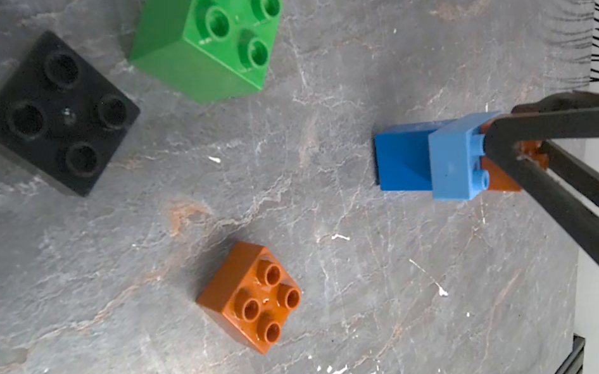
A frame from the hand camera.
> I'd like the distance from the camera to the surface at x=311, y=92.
About 21.8 cm.
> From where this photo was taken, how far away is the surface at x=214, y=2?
About 13.1 cm.
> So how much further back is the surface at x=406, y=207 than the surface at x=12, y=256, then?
About 15.8 cm.
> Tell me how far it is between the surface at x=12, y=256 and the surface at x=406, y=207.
About 22.4 cm.
